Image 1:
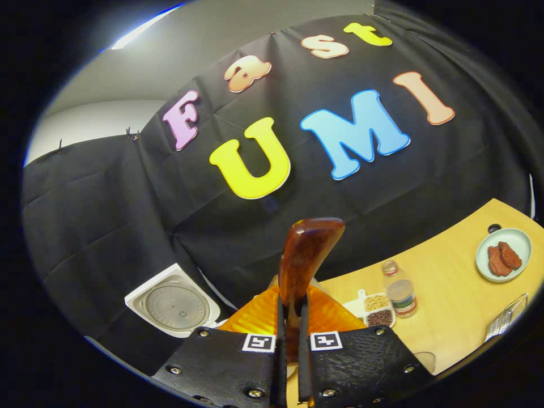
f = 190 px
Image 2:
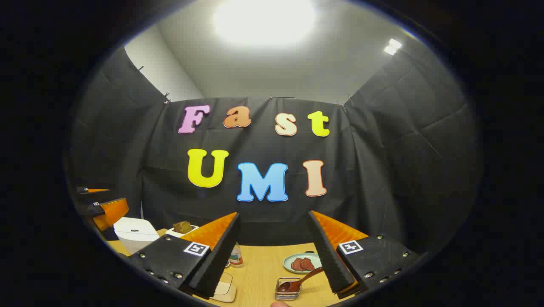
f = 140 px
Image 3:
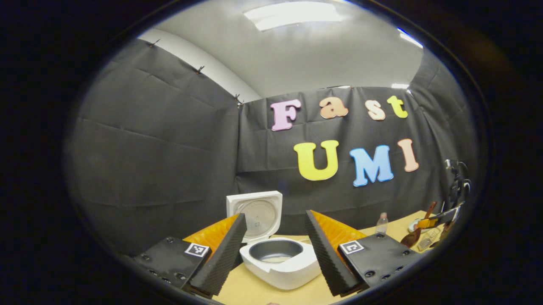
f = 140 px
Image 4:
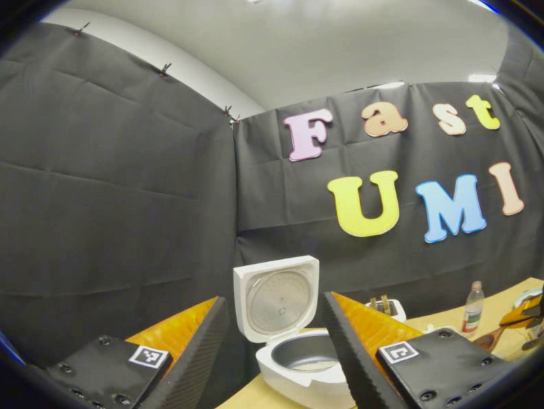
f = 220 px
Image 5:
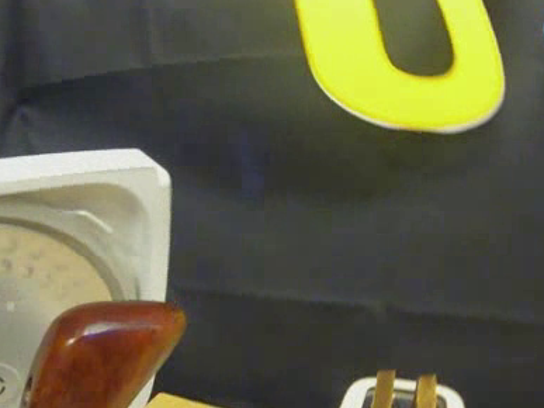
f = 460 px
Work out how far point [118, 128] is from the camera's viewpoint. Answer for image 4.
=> It's about 0.657 metres away.
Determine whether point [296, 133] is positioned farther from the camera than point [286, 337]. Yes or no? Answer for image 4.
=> yes
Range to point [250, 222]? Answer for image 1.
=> About 0.769 metres.
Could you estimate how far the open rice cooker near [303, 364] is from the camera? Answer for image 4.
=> Close to 0.499 metres.
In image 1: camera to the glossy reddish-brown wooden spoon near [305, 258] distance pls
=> Roughly 0.081 metres from the viewpoint.
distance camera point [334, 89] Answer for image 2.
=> It's roughly 2.135 metres from the lens.
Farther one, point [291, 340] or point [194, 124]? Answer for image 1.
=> Point [194, 124] is the more distant one.
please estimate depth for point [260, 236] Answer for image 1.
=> 0.776 metres or so.
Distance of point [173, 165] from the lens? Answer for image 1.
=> 0.820 metres or so.
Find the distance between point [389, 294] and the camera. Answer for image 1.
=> About 0.277 metres.
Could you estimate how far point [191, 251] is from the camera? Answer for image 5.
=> Roughly 0.685 metres.
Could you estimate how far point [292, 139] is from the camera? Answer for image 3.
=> Around 1.117 metres.
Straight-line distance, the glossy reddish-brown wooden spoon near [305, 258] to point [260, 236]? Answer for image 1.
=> Looks like 0.711 metres.
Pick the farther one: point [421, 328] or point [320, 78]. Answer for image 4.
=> It would be point [320, 78].
